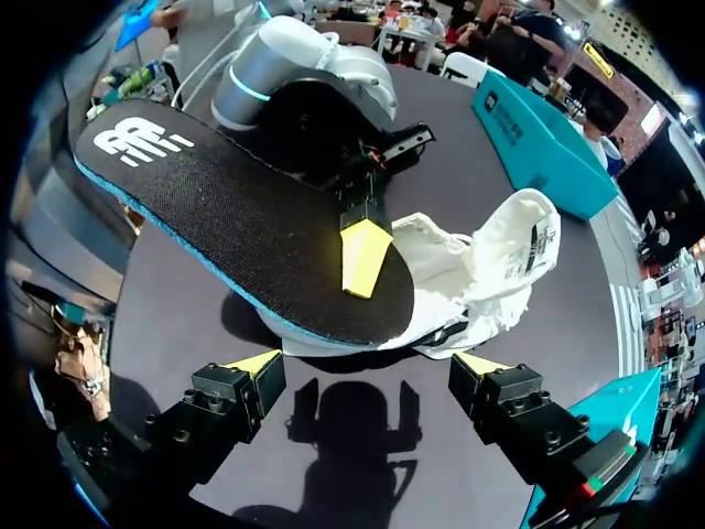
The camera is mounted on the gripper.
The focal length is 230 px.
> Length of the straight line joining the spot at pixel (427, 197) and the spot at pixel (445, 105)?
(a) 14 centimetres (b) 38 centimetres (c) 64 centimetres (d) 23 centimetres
(b) 38 centimetres
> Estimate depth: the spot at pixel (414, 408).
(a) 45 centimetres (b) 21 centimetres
(b) 21 centimetres
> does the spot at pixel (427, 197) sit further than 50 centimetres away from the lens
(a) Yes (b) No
(b) No
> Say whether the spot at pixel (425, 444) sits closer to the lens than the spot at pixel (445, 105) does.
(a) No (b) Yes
(b) Yes
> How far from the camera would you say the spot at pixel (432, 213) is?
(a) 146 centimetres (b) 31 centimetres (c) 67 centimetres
(b) 31 centimetres
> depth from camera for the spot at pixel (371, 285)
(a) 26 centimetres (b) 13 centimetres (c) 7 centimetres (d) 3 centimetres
(b) 13 centimetres
